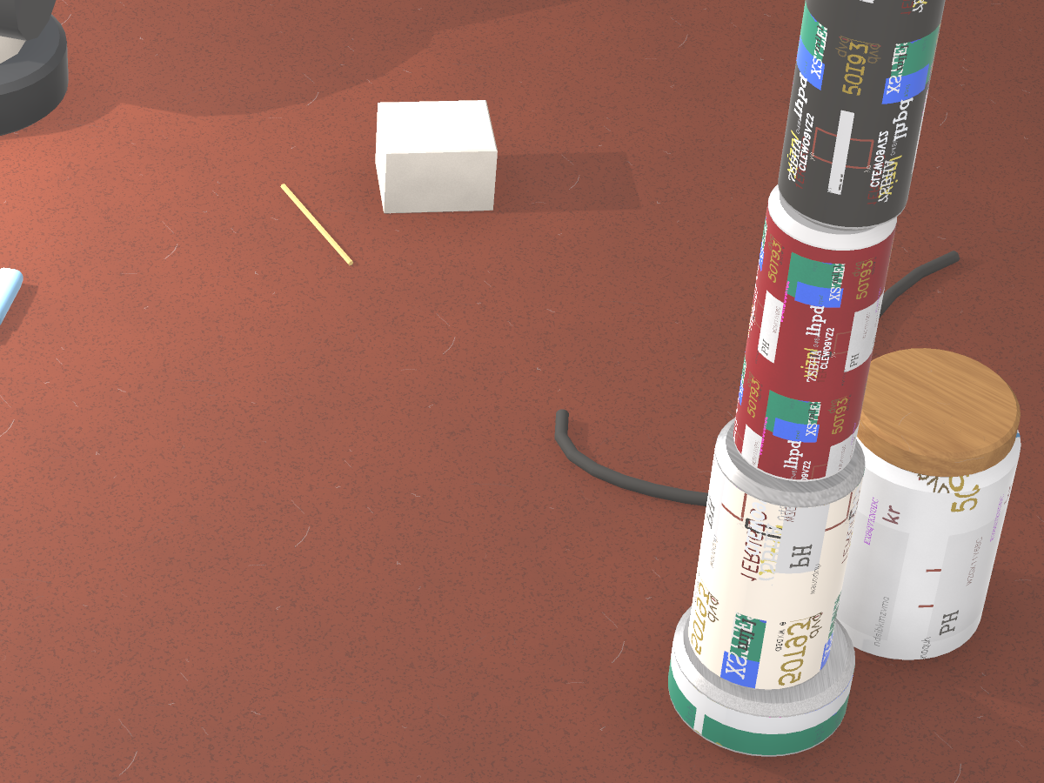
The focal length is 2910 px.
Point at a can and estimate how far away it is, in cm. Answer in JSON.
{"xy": [809, 344], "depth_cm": 120.0}
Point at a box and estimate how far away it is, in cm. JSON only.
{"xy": [435, 157], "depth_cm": 162.2}
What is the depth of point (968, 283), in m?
1.631
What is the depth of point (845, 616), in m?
1.388
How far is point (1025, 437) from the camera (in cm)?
153.2
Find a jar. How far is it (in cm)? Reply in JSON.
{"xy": [927, 502], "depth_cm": 132.5}
